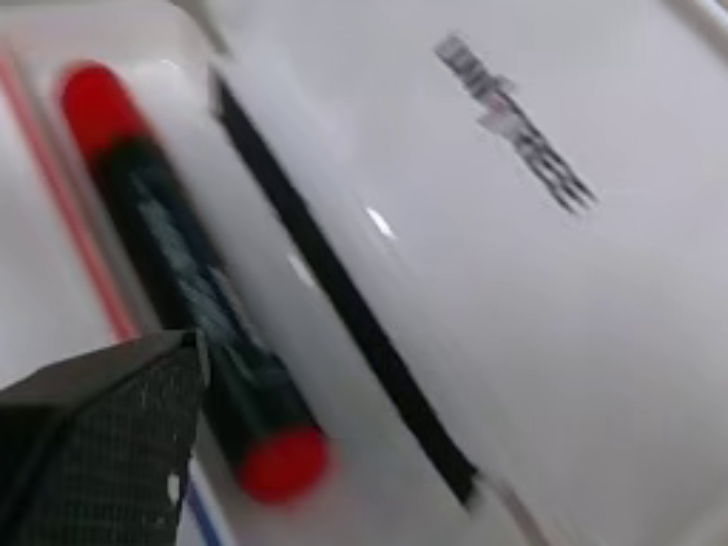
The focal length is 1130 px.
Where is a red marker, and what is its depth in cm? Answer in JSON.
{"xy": [260, 419], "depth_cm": 20.2}
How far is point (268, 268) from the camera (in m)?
0.25
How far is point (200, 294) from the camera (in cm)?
21.9
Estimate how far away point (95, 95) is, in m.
0.26
